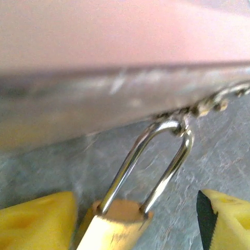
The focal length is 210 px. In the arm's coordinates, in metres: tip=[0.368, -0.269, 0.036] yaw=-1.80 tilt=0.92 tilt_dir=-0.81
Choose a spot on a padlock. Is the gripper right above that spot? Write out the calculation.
Padlock: pixel (118, 224)
Spot straight below the gripper: (125, 200)
Error right in the image ≈ -0.009 m
Error up in the image ≈ -0.009 m
Image right, in the arm's axes = (cos(yaw), sin(yaw)) = (cos(-1.80), sin(-1.80)) = (-0.227, -0.974)
Image up, in the arm's axes = (-sin(yaw), cos(yaw)) = (0.974, -0.227)
Move = error right * image right + error up * image up = -0.009 * (-0.227, -0.974) + (-0.009) * (0.974, -0.227) = (-0.007, 0.011) m
Goal = tip + move = (0.368, -0.269) + (-0.007, 0.011) = (0.361, -0.258) m
Distance to move = sqrt((-0.007)^2 + 0.011^2) = 0.013 m
Lined up (within 0.02 m)? 0.013 < 0.02, so yes
